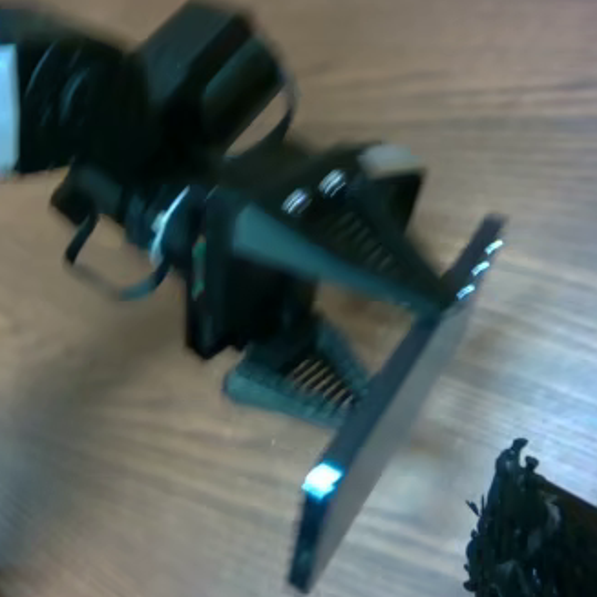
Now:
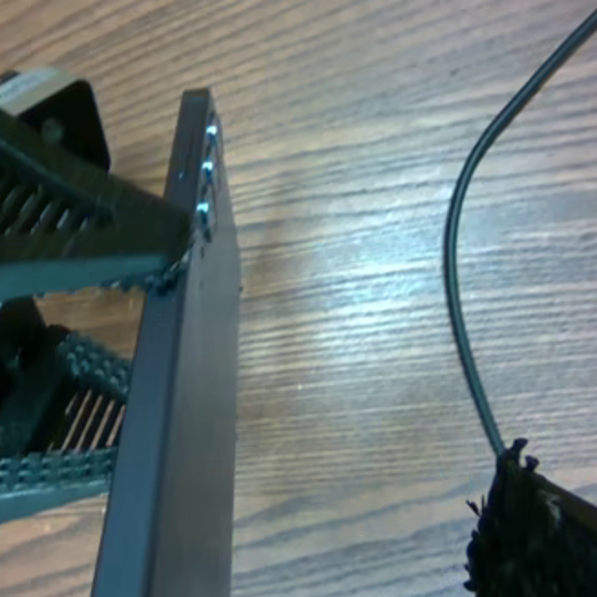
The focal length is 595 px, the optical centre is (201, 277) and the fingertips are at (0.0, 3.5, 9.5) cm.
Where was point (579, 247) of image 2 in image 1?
out of view
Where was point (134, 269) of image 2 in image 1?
[419, 303]
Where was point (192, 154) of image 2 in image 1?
[474, 257]
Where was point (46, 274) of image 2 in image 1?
[371, 280]
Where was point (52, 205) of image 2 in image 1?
[384, 242]
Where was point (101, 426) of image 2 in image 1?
[321, 383]
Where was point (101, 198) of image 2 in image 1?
[408, 256]
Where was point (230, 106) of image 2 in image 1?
[518, 216]
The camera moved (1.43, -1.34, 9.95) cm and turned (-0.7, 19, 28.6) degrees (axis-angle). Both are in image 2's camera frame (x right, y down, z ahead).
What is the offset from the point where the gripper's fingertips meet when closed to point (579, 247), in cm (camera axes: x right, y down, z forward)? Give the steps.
Match in image 1: out of view, so can't triangulate
Depth ≈ 24.3 cm
Right of the camera ≈ 15.6 cm
Down from the camera ≈ -1.2 cm
Offset = (right, down, depth) - fingertips = (15.6, -1.2, 24.3) - (0.0, 3.5, 9.5) = (15.6, -4.7, 14.8) cm
Would closing now pinch that exact spot? no
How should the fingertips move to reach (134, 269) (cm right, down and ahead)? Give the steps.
Match in image 1: (419, 303)
Lens distortion: small
Without the rotation = (419, 303) rotated by (0.7, -19, -28.6) degrees = (205, 240)
Parallax in x = 205 - 134 = 71 px
Pixels from centre = 205 - 201 = 4 px
Depth = (focal length · move right - pixels from centre · move ahead) / parallax = (595 · 1.43 - 4 · 9.95) / 71 = (850.85 - 39.8) / 71 = 811.05 / 71 = 11.4 cm
Right of the camera = (x - centre x) · depth / focal length = (134 - 201) · 11.4 / 595 = -1.3 cm
Down from the camera = (y - centre y) · depth / focal length = (269 - 277) · 11.4 / 595 = -0.2 cm
Offset = (right, down, depth) - fingertips = (-1.3, -0.2, 11.4) - (0.0, 3.5, 9.5) = (-1.3, -3.7, 1.9) cm
Would closing now pinch that exact spot? no
